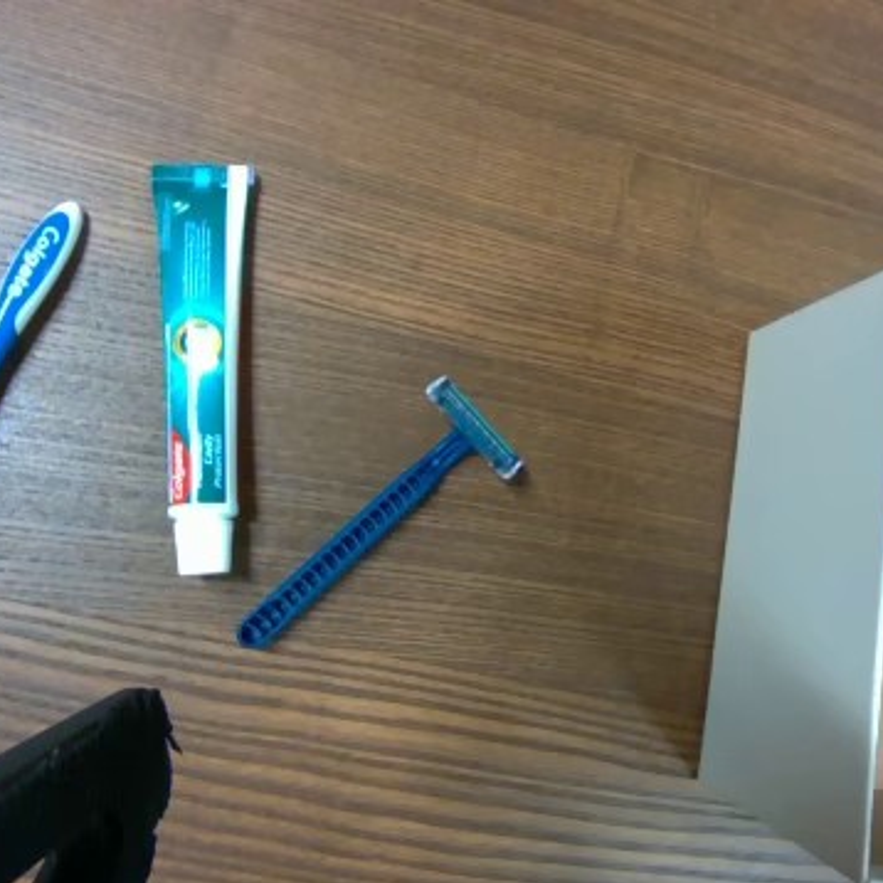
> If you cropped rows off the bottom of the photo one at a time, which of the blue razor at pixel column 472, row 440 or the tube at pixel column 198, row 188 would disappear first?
the blue razor
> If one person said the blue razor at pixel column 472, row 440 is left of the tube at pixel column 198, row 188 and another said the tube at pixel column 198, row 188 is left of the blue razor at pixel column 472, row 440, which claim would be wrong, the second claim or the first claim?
the first claim
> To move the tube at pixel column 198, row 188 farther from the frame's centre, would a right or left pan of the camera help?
right
